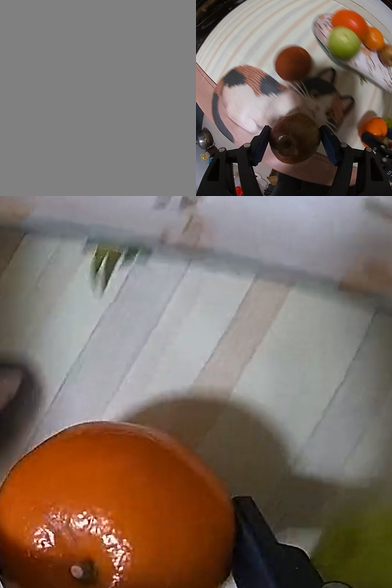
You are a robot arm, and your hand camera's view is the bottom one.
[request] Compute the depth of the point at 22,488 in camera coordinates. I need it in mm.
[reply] 92
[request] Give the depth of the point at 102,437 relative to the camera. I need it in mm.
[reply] 98
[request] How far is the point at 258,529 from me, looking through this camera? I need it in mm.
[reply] 98
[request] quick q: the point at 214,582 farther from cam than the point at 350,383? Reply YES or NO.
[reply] NO.
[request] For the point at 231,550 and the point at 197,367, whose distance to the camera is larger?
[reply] point at 197,367
